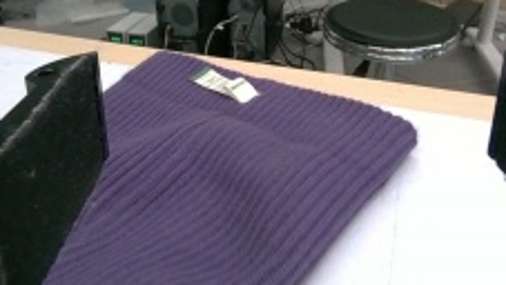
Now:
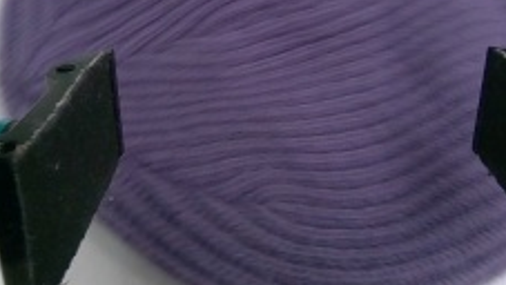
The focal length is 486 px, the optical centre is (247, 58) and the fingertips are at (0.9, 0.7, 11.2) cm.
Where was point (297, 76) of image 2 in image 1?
[155, 220]
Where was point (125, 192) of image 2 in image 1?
out of view
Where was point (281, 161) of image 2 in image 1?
[163, 264]
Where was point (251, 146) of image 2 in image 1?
[141, 265]
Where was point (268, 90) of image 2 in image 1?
[140, 234]
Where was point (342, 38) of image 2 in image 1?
[173, 187]
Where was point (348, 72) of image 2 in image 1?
[185, 202]
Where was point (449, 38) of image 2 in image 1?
[233, 155]
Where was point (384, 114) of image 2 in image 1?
[216, 214]
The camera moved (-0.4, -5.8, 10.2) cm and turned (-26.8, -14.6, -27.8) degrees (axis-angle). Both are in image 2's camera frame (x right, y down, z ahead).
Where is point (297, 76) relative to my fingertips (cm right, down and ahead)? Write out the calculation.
Same point in image 1: (155, 220)
Lens distortion: small
Without the rotation = (155, 220) rotated by (26.8, 14.6, 27.8) degrees = (271, -36)
Disparity in y = -36 - 76 = -112 px
Pixels from centre = -36 - 58 = -94 px
Depth = (focal length * move down - pixels from centre * move ahead) / disparity = (486 * (-5.8) - (-94) * 10.2) / (-112) = (-2818.8 - (-958.8)) / (-112) = -1860 / (-112) = 16.6 cm
Right of the camera = (x - centre x) * depth / focal length = (297 - 247) * 16.6 / 486 = 1.7 cm
Down from the camera = (y - centre y) * depth / focal length = (76 - 58) * 16.6 / 486 = 0.6 cm
Offset = (right, down, depth) - fingertips = (1.7, 0.6, 16.6) - (0.9, 0.7, 11.2) = (0.8, -0.1, 5.4) cm
Is that point where the fingertips would close? no
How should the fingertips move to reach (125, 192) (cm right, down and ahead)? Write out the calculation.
Same point in image 1: out of view, so can't triangulate
Depth ~ 13.8 cm
Right of the camera = (x - centre x) * depth / focal length = (125 - 247) * 13.8 / 486 = -3.5 cm
Down from the camera = (y - centre y) * depth / focal length = (192 - 58) * 13.8 / 486 = 3.8 cm
Offset = (right, down, depth) - fingertips = (-3.5, 3.8, 13.8) - (0.9, 0.7, 11.2) = (-4.4, 3.1, 2.6) cm
Is that point where the fingertips would close? no
